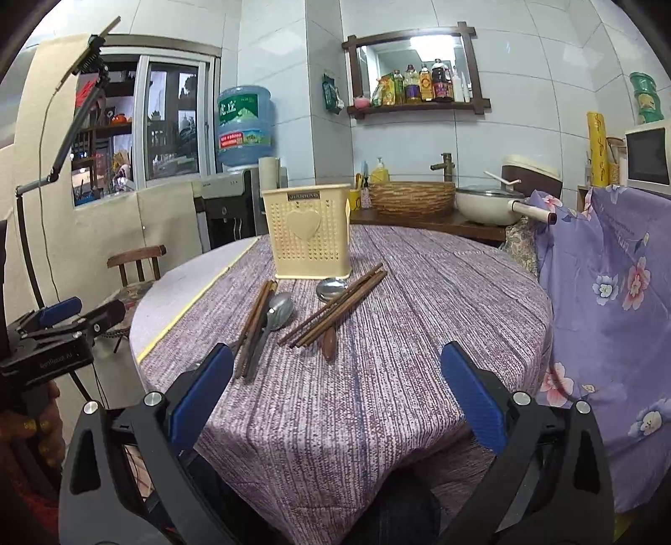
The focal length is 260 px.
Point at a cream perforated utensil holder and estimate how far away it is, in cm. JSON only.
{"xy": [308, 220], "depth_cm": 40.3}
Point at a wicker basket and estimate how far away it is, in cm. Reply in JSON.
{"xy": [392, 197], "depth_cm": 94.7}
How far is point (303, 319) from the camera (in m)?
0.316
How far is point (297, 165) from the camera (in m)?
1.127
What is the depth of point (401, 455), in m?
0.146
